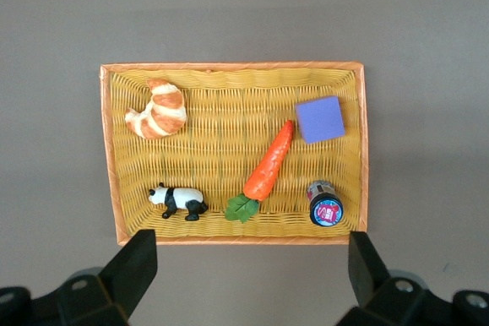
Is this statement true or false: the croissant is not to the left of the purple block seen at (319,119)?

false

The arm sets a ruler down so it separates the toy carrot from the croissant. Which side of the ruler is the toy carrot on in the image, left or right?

right

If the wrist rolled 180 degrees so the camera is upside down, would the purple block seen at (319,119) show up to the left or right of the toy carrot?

left

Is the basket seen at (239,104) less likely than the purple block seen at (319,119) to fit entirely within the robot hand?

yes

